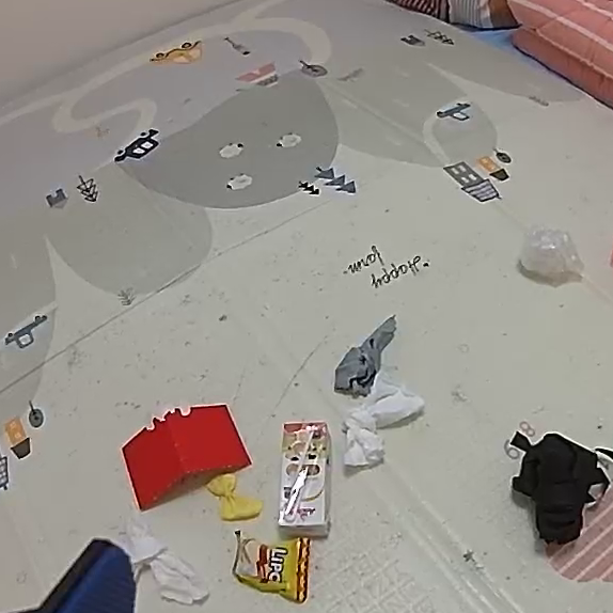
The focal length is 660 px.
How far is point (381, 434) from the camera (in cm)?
75.2
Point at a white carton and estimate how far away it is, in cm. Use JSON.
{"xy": [308, 476], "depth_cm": 68.0}
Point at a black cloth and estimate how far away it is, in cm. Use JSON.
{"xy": [556, 487], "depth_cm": 65.5}
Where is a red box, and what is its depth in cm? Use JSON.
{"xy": [185, 462], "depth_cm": 68.7}
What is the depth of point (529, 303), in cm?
86.1
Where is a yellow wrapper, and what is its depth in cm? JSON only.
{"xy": [276, 569], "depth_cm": 64.6}
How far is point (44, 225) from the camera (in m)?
0.98
